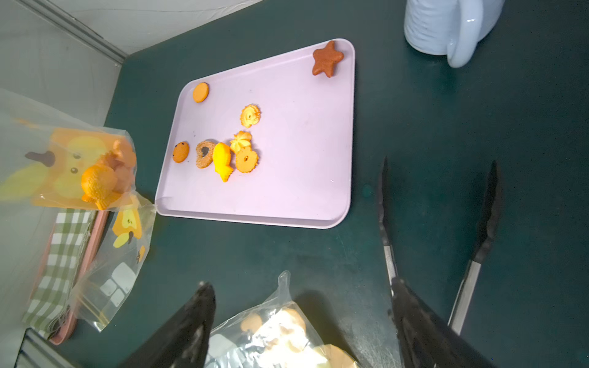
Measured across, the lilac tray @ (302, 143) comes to 28 centimeters.
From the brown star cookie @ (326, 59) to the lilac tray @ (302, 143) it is 13 centimeters.
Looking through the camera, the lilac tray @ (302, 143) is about 31 centimeters away.
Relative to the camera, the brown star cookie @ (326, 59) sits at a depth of 32 centimeters.
